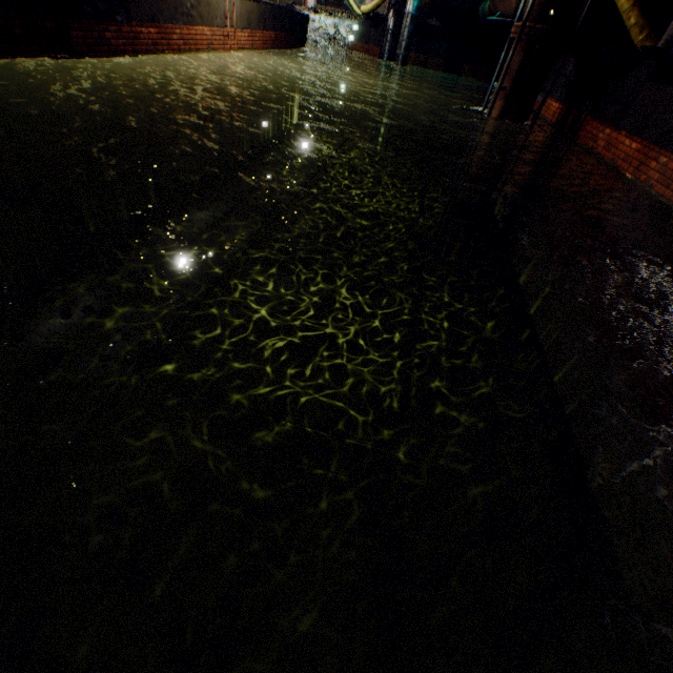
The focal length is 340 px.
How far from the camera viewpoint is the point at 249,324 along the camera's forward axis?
7.70m

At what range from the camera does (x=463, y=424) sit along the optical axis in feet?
19.9

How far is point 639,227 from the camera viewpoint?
16.8 feet

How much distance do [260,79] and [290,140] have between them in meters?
3.79

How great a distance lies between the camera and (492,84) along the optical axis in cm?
862

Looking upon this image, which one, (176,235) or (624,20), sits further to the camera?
(624,20)

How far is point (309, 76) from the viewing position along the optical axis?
834 inches

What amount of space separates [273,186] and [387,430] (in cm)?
1067

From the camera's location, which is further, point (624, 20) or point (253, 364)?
point (624, 20)

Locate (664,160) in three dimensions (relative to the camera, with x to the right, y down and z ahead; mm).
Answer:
(4856, -2611, 4988)

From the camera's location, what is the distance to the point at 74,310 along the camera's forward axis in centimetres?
634

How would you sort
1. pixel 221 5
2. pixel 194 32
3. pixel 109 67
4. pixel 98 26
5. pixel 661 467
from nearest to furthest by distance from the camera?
1. pixel 661 467
2. pixel 98 26
3. pixel 109 67
4. pixel 194 32
5. pixel 221 5

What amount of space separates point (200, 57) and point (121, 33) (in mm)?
2150

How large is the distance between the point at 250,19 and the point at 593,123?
10771 millimetres

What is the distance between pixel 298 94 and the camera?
56.1 feet

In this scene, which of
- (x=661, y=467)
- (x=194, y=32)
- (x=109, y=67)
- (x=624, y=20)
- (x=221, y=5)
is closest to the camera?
(x=661, y=467)

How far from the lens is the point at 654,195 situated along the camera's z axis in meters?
4.98

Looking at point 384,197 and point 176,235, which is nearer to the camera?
point 176,235

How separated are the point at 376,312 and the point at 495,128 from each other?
5.48 m

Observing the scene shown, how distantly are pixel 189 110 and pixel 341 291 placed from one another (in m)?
6.54

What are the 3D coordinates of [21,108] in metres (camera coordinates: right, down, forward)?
(-5.15, -3.72, 5.50)

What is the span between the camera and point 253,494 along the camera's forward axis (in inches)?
198

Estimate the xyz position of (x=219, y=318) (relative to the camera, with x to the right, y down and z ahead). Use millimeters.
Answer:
(-2624, -412, 7531)
